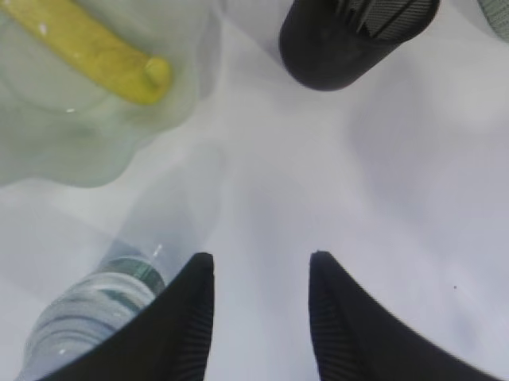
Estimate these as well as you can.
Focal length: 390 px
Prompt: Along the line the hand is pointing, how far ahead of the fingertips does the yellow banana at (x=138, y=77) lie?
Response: 6.0 inches from the fingertips.

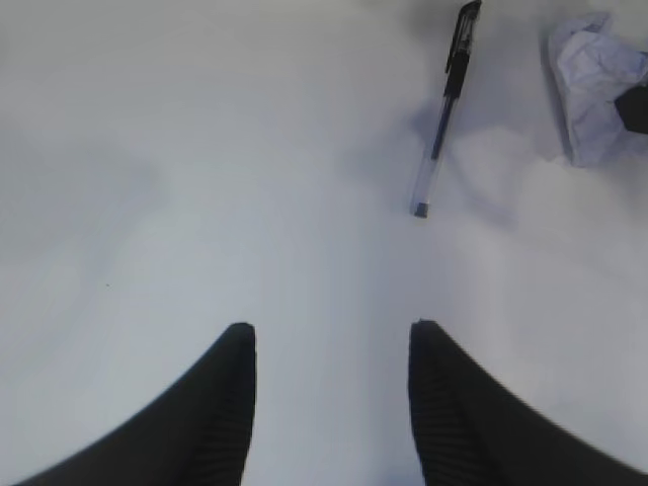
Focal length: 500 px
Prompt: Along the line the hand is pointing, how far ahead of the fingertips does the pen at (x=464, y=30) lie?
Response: 10.1 inches from the fingertips.

